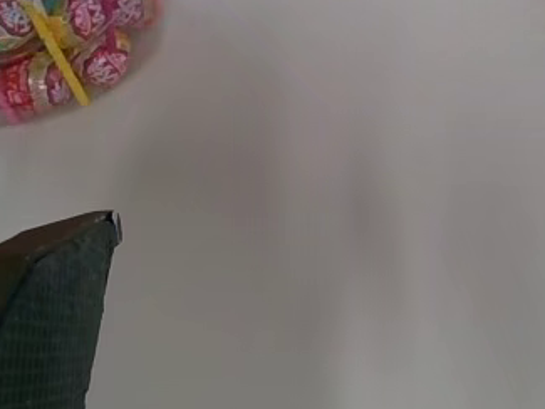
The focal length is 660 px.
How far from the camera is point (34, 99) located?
0.228 metres

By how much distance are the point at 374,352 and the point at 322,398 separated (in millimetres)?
20

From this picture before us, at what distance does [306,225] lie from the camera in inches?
8.18

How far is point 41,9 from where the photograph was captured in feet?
0.682

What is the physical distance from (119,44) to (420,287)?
5.44 inches

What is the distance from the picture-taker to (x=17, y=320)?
2.75 inches

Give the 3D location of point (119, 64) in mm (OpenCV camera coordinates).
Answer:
(-56, -52, 245)

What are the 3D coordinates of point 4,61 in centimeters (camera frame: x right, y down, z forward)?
(-8.6, -4.6, 21.5)

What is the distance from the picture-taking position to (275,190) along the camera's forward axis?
0.219 m

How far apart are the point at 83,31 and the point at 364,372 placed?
0.144 m

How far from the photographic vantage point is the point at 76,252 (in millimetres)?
87

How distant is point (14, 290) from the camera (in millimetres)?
71

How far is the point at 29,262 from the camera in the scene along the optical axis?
75mm

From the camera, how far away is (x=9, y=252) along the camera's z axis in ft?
0.257

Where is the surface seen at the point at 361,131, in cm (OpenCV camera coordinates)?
(3.2, -2.7, 23.7)
